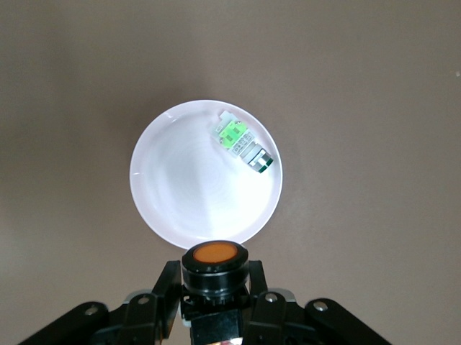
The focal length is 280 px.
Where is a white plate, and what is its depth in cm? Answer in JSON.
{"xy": [197, 194], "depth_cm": 35.1}
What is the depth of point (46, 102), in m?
0.344
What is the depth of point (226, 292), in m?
0.130
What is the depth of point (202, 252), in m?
0.143
